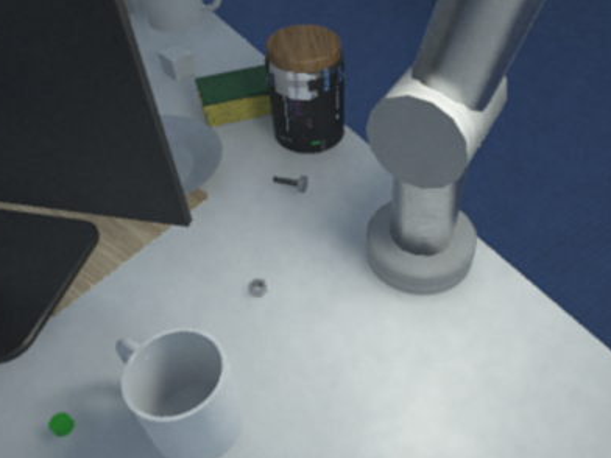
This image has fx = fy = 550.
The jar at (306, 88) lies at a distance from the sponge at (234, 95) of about 135 mm.
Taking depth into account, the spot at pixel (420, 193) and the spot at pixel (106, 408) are 313 mm apart.
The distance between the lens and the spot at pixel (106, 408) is 463 mm.
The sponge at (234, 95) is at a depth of 696 mm.
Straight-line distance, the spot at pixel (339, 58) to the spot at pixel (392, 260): 246 mm.
